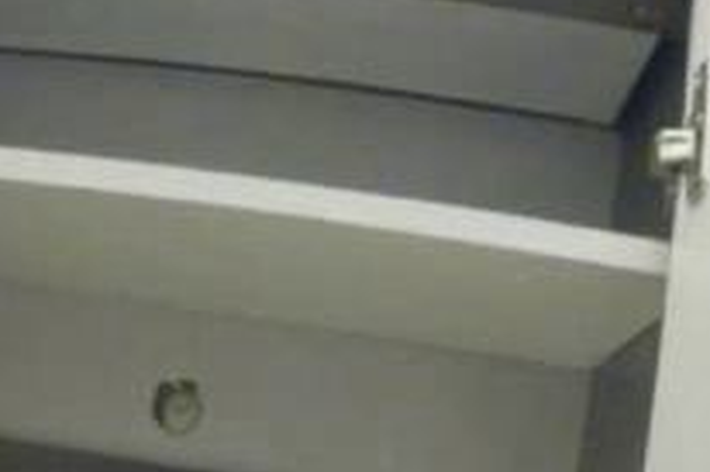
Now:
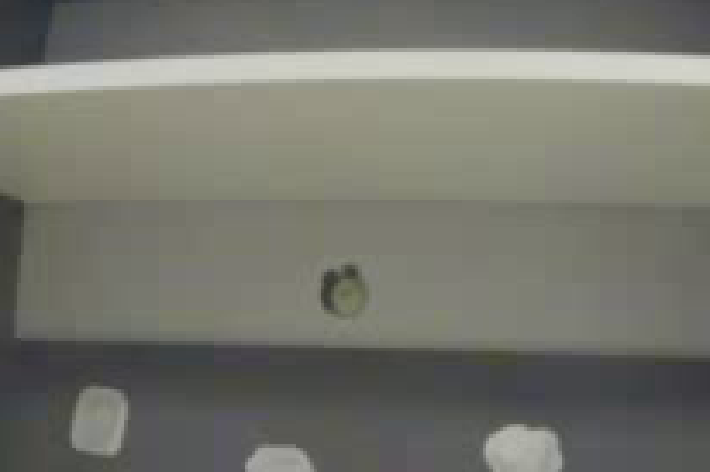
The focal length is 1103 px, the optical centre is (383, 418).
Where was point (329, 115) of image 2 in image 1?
[187, 227]
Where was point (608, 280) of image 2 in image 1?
[456, 430]
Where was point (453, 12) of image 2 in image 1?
[339, 121]
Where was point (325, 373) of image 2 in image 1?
out of view
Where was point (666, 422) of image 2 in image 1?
out of view
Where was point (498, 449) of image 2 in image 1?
out of view
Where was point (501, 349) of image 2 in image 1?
out of view
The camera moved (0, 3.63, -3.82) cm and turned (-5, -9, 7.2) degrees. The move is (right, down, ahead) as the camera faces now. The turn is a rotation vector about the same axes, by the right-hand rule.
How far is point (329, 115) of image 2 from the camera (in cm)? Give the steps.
In image 1: (187, 227)
Lens distortion: too large to triangulate
Depth by eye ≈ 52.6 cm
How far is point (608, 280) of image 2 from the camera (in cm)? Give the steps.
In image 1: (456, 430)
Lens distortion: too large to triangulate
Depth by eye ≈ 72.4 cm
